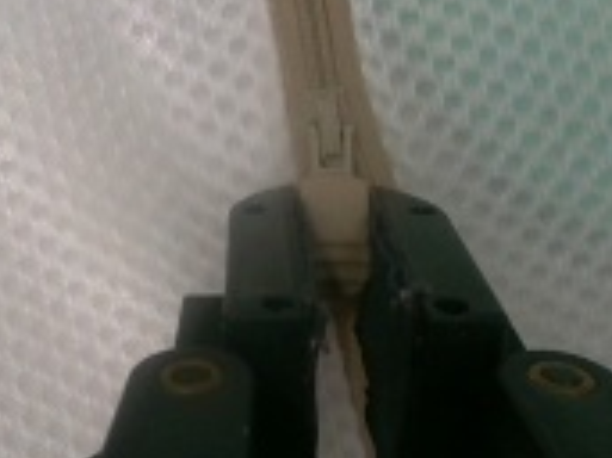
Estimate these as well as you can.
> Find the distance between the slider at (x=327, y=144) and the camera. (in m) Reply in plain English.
The estimated depth of the slider at (x=327, y=144) from the camera is 0.106 metres.
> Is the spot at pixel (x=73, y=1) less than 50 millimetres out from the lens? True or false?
false
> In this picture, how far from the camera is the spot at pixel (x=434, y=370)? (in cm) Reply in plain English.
The spot at pixel (x=434, y=370) is at a depth of 7.5 centimetres.
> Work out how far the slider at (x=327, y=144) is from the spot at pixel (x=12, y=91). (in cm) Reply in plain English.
The direct distance between the slider at (x=327, y=144) and the spot at pixel (x=12, y=91) works out to 5.6 centimetres.
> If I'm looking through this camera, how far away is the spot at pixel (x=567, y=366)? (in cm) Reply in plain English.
From where the picture was taken, the spot at pixel (x=567, y=366) is about 7.4 centimetres away.
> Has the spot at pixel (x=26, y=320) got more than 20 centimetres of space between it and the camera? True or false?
false
